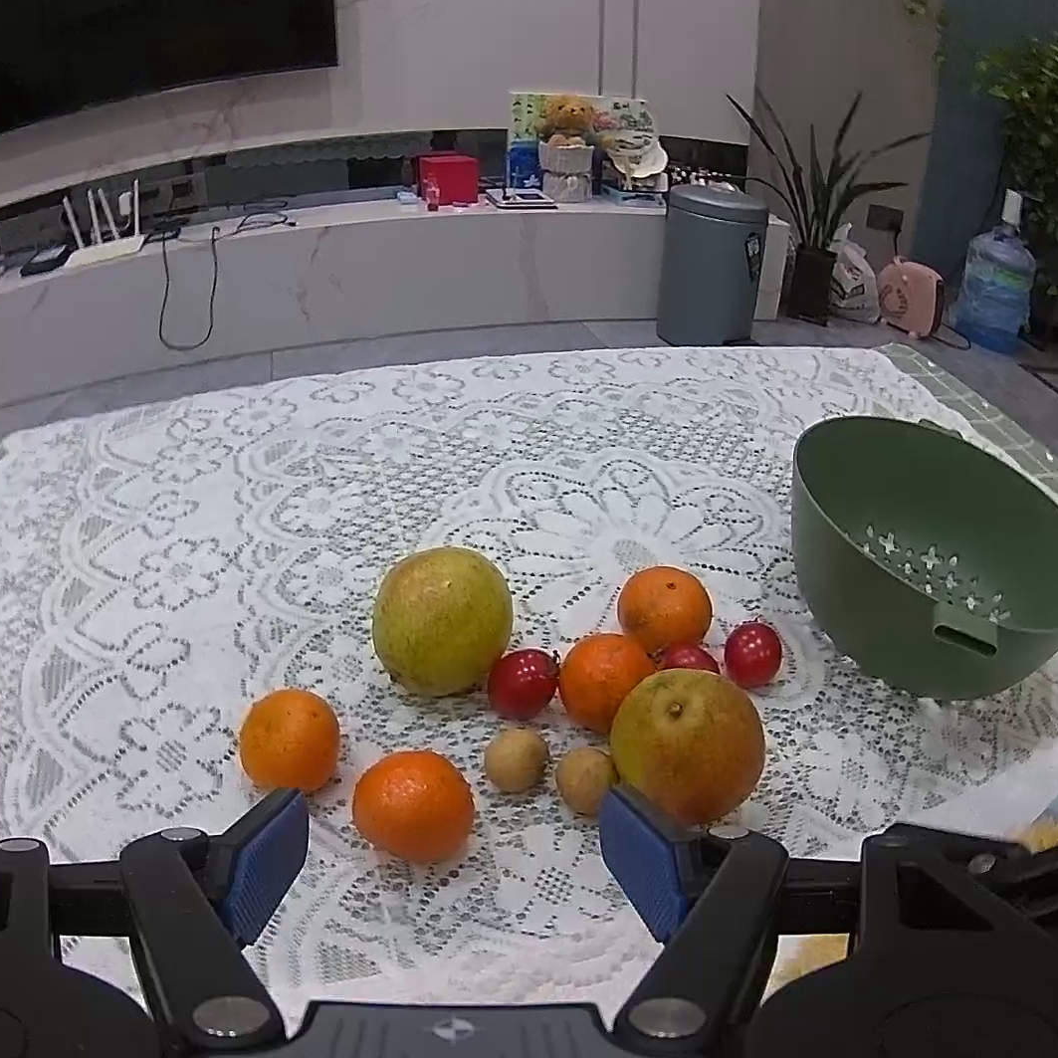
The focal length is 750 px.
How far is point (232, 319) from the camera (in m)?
1.644
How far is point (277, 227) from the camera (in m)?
1.563
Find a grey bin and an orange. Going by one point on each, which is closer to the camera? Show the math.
Grey bin: at (716, 231), depth ≈ 148.8 cm
Orange: at (411, 796), depth ≈ 27.0 cm
Comparison: 27.0 < 148.8
Closer to the camera: orange
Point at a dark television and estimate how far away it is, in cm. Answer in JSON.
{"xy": [190, 15], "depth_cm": 122.9}
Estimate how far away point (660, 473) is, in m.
0.505
